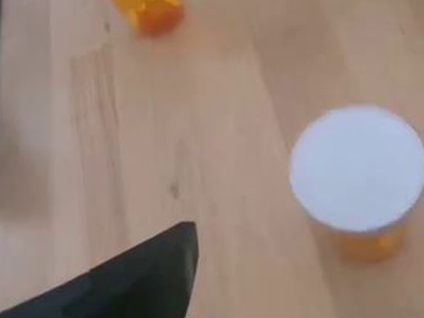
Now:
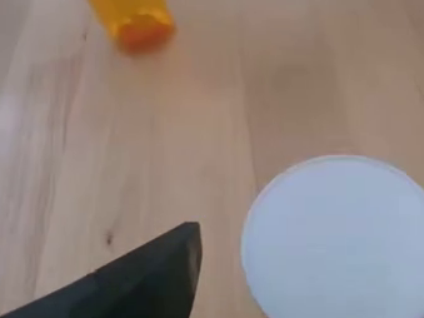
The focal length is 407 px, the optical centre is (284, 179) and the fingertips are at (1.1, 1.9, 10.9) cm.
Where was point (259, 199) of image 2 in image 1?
[293, 154]
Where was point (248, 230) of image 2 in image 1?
[291, 175]
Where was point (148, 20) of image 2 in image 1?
[159, 4]
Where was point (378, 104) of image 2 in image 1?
[370, 50]
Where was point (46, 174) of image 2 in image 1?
[110, 150]
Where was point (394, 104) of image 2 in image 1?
[384, 48]
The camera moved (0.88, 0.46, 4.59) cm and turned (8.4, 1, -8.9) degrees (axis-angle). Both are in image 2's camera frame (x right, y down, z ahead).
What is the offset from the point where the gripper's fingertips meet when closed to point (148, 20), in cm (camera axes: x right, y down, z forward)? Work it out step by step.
In image 1: (159, 4)
Lens distortion: small
With the camera's turn undone = (159, 4) rotated by (-8.4, -1, 8.9) degrees = (181, 54)
Shift in y = 54 - 20 = 34 px
Pixels from centre = 54 - 179 = -125 px
Depth = (focal length * move down - pixels from centre * move ahead) / shift = (407 * 0.46 - (-125) * 4.59) / 34 = (187.22 - (-573.75)) / 34 = 760.97 / 34 = 22.4 cm
Right of the camera = (x - centre x) * depth / focal length = (148 - 284) * 22.4 / 407 = -7.5 cm
Down from the camera = (y - centre y) * depth / focal length = (20 - 179) * 22.4 / 407 = -8.8 cm
Offset = (right, down, depth) - fingertips = (-7.5, -8.8, 22.4) - (1.1, 1.9, 10.9) = (-8.6, -10.7, 11.5) cm
Between the fingers? no
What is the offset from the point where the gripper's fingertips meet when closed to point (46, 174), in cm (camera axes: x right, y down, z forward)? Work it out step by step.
In image 1: (110, 150)
Lens distortion: small
With the camera's turn undone = (110, 150) rotated by (-8.4, -1, 8.9) degrees = (104, 182)
Shift in x = 104 - 46 = 58 px
Pixels from centre = 104 - 284 = -180 px
Depth = (focal length * move right - pixels from centre * move ahead) / shift = (407 * 0.88 - (-180) * 4.59) / 58 = (358.16 - (-826.2)) / 58 = 1184.36 / 58 = 20.4 cm
Right of the camera = (x - centre x) * depth / focal length = (46 - 284) * 20.4 / 407 = -11.9 cm
Down from the camera = (y - centre y) * depth / focal length = (174 - 179) * 20.4 / 407 = -0.3 cm
Offset = (right, down, depth) - fingertips = (-11.9, -0.3, 20.4) - (1.1, 1.9, 10.9) = (-13.0, -2.2, 9.5) cm
Between the fingers? no
